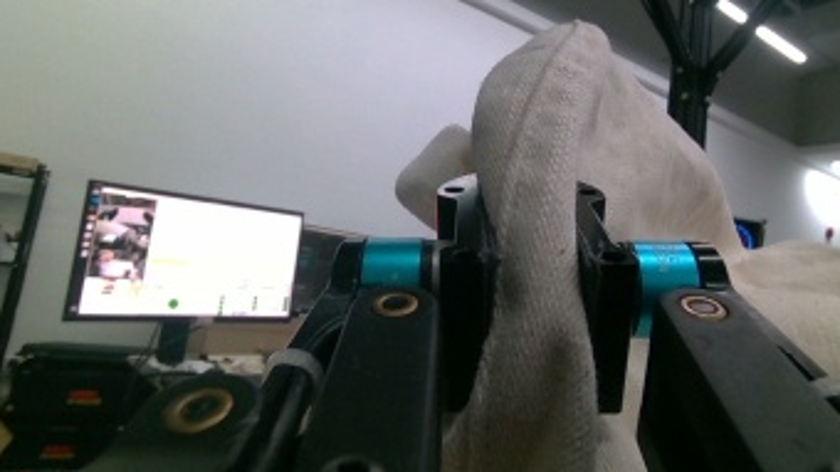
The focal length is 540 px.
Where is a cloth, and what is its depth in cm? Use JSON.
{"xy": [532, 124], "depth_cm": 11.4}
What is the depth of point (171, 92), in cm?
270.3
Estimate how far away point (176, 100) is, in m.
2.711
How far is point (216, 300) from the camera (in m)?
1.589
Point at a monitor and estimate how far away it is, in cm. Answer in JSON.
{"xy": [186, 255], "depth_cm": 153.5}
